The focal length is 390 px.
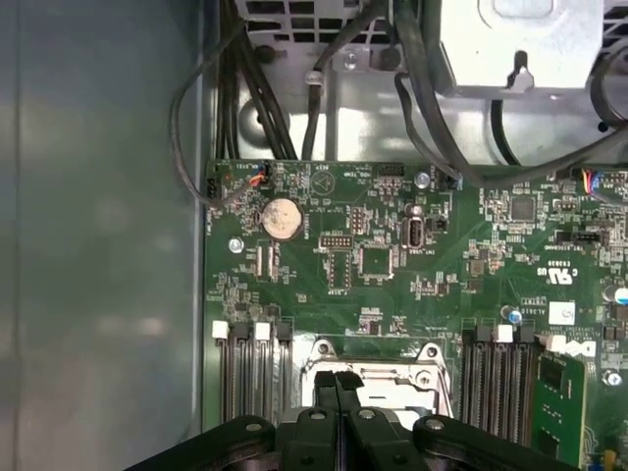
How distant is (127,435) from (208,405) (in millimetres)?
75

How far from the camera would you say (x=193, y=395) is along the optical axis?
0.197m

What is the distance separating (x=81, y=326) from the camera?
0.341 ft

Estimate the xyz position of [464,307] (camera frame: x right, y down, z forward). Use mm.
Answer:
(78, 35, 199)

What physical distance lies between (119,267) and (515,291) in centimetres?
18.3

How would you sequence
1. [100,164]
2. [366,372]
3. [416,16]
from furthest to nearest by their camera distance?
1. [366,372]
2. [416,16]
3. [100,164]

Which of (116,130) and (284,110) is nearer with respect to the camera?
(116,130)

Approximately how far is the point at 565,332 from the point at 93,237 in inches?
8.55

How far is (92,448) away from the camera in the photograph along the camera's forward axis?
110 millimetres

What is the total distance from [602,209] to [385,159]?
0.113 meters

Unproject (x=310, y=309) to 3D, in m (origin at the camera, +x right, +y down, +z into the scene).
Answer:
(-0.001, 0.036, 0.201)

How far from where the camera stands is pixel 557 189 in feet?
0.645

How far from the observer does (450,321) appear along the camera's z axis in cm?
19.9

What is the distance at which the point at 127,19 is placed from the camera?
0.122 meters

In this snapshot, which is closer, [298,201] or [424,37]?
[424,37]

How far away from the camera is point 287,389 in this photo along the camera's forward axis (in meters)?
0.201

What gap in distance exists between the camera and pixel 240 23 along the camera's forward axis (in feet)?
0.598

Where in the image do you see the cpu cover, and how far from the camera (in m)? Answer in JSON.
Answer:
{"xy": [394, 394], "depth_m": 0.194}
